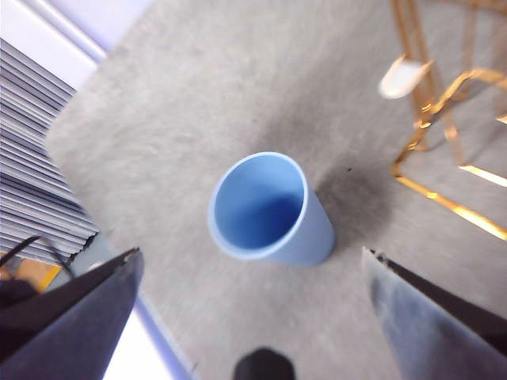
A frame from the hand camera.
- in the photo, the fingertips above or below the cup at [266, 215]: Below.
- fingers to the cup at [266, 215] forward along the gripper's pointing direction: 201 millimetres.
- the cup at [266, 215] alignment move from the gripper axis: Right 6 millimetres, down 74 millimetres.
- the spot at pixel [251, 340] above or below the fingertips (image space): Below.
